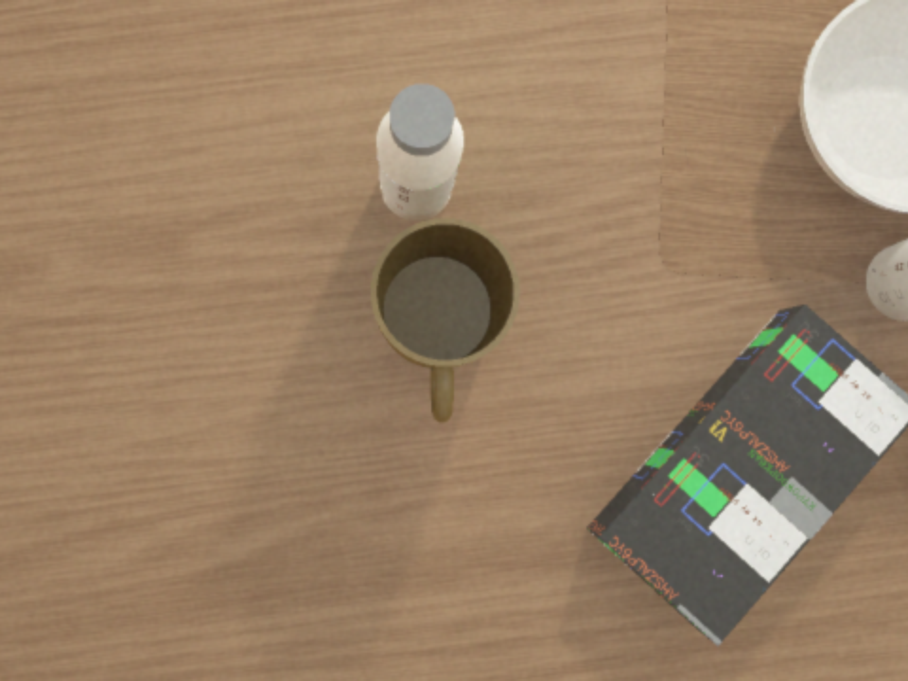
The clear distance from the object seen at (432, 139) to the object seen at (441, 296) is 19 mm.
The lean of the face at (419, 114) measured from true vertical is 90°.
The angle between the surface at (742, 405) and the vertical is 90°.
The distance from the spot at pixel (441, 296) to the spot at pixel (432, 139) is 130 mm.
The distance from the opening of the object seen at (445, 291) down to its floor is 85 mm.
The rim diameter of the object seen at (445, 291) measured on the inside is 67 mm.
